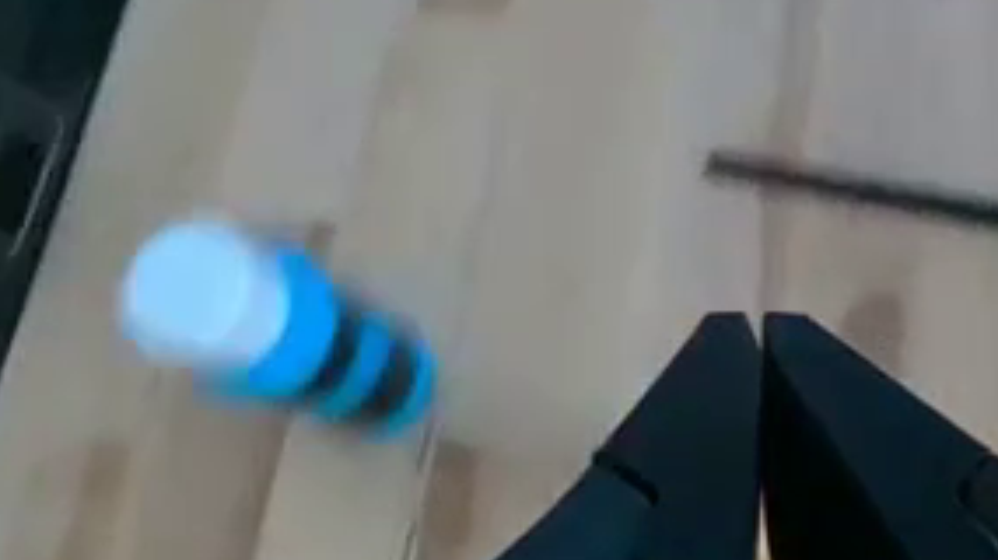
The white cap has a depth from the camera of 22.2 centimeters.
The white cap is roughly 3.1 centimeters across.
